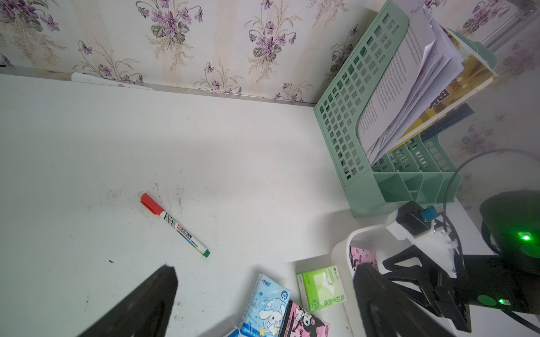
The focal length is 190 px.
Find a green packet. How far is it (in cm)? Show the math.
Position in the image: (319, 283)
Edge pixels: (300, 293), (341, 282)
Size in the image = sqrt((341 - 300)^2 + (293 - 282)^2) = 42 px
Real size ≈ 7.5 cm
Distance = focal length * real size / size in the image = 190 * 7.5 / 42 = 33.9 cm
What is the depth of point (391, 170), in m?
0.426
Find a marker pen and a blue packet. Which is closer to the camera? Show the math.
Marker pen: pixel (147, 200), depth ≈ 31.0 cm
Blue packet: pixel (261, 322), depth ≈ 26.7 cm
Compare the depths: 26.7 < 31.0
Closer: blue packet
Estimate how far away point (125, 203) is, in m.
0.306
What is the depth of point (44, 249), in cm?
25.1
